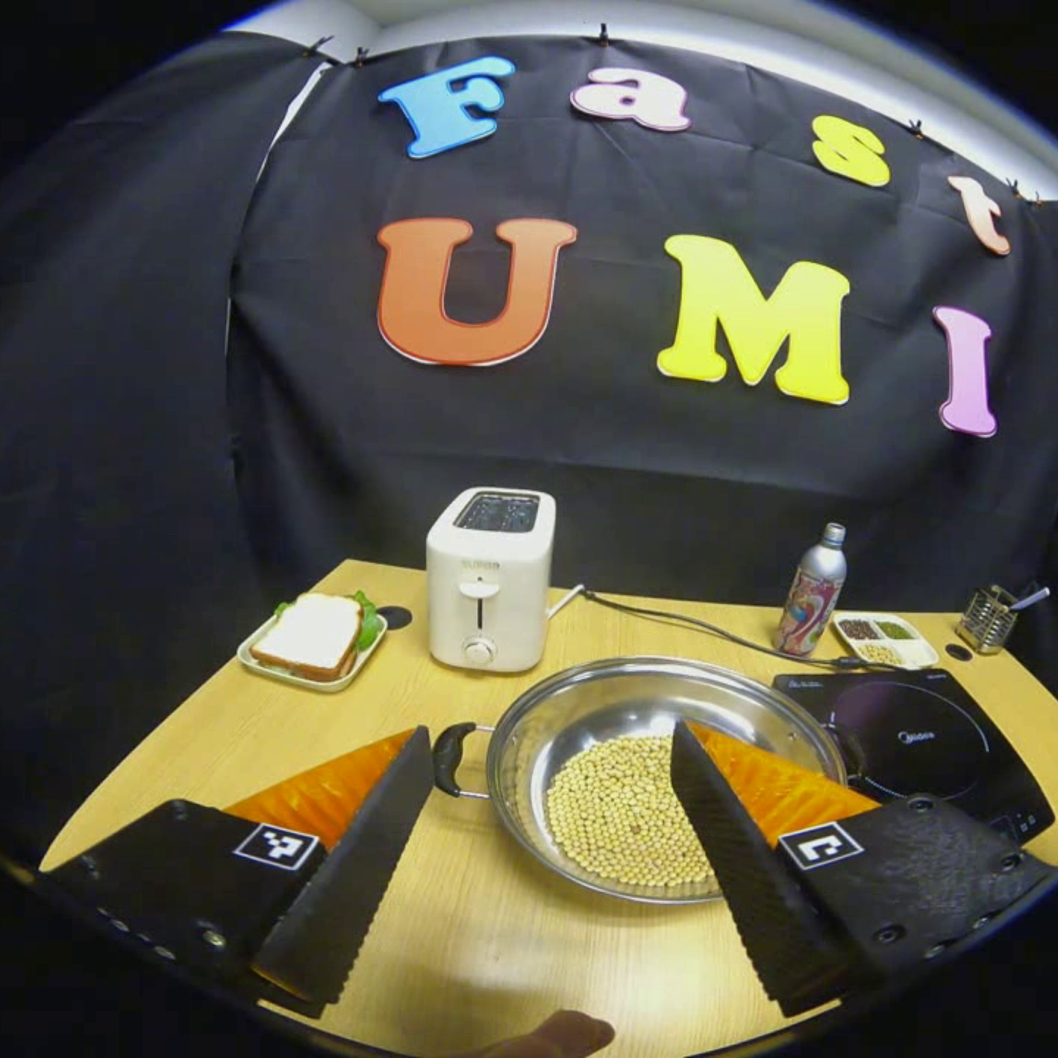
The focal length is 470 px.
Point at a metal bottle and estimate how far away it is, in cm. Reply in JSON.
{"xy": [813, 591], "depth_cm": 49.0}
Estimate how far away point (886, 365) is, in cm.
62.8
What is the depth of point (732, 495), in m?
0.717
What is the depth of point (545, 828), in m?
0.274
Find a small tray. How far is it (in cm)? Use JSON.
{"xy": [325, 686], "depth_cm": 38.2}
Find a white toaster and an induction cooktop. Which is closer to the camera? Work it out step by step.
White toaster: pixel (490, 576), depth ≈ 41.7 cm
Induction cooktop: pixel (919, 741), depth ≈ 30.0 cm
Compare the depths: 30.0 < 41.7
Closer: induction cooktop
